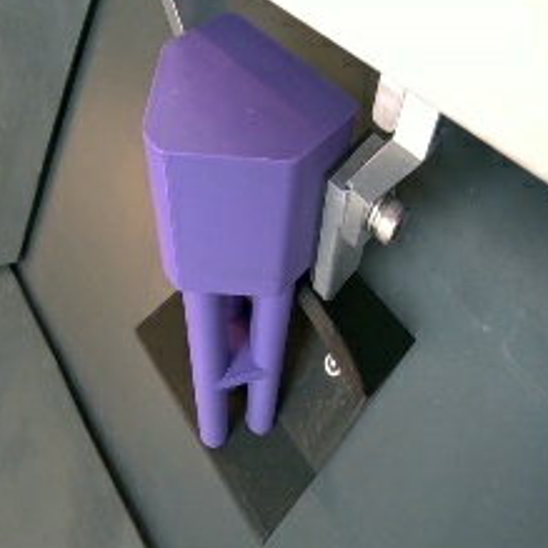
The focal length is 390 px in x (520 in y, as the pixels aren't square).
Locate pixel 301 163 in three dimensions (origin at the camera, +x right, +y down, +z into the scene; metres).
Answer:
(0.007, -0.023, 0.108)

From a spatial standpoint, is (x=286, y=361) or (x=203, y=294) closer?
(x=203, y=294)

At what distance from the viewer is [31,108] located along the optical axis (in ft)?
1.013

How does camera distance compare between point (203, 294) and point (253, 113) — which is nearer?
point (253, 113)

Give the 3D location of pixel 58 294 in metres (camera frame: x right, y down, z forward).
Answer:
(-0.194, 0.013, 0.342)

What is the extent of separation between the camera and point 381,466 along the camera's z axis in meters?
0.201

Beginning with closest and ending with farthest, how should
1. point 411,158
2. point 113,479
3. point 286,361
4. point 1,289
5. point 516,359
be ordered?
point 411,158 < point 516,359 < point 286,361 < point 113,479 < point 1,289

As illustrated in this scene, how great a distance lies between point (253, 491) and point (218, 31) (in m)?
0.166

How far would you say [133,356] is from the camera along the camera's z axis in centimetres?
29.4

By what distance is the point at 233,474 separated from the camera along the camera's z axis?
0.208 m

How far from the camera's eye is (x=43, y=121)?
314mm

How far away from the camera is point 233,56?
129 mm

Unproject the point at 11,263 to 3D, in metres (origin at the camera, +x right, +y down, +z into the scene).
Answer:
(-0.269, -0.008, 0.385)

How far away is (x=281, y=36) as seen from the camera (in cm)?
21.6

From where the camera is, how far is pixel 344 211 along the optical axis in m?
0.117

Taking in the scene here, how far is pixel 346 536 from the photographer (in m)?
0.213

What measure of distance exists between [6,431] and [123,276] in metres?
0.149

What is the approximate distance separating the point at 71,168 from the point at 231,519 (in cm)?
24.5

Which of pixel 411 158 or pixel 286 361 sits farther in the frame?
pixel 286 361

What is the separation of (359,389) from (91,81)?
0.919 ft

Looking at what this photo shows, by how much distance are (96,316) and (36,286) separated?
0.094 metres

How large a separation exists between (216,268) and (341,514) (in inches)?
5.71

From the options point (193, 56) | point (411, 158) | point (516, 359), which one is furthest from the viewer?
point (516, 359)
